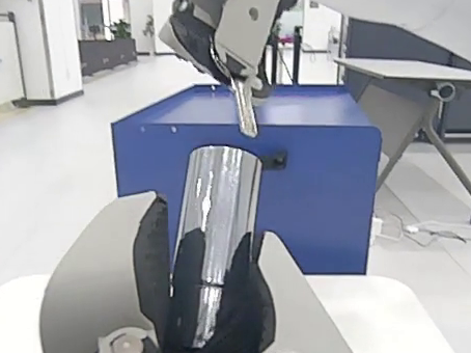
Operator: I'm about to grab the cylinder @ 217,221. How wide is it? Give it in centimetres. No need to be exact. Format: JSON
Robot: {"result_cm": 2}
